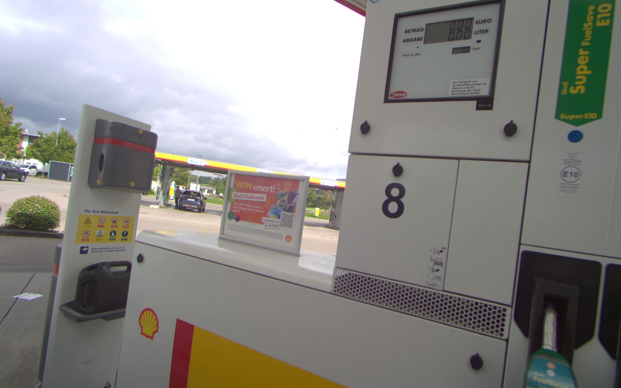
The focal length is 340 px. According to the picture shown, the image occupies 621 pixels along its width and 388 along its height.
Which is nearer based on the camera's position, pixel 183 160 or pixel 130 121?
pixel 130 121

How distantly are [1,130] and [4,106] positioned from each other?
2.73 metres

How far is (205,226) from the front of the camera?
16.7 metres

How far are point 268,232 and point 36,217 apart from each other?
10964mm

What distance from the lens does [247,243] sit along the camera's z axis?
13.2 metres

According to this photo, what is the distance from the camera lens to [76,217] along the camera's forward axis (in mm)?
13387

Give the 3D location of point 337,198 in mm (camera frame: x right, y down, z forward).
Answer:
(2394, 422, 30072)

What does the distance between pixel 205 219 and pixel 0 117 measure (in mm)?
26991

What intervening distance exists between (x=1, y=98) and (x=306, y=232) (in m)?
34.4

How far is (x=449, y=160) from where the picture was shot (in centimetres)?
2886

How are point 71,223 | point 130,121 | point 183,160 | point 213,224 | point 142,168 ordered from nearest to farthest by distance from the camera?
1. point 142,168
2. point 130,121
3. point 71,223
4. point 213,224
5. point 183,160

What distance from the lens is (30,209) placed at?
25.6ft

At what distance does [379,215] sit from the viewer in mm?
27176

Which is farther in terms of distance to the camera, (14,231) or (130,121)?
(14,231)

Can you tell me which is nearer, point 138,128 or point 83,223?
point 138,128

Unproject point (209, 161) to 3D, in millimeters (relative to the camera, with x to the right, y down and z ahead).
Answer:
(-7154, -2199, 23807)

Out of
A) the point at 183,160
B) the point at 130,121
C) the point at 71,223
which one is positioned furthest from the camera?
the point at 183,160

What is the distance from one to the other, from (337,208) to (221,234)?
1625 cm

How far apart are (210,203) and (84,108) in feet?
134

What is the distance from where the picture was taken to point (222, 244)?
11.9 m

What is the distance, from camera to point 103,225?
41.2ft

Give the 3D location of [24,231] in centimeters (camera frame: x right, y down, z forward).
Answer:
(-651, 83, 756)

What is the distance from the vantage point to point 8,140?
32.8m
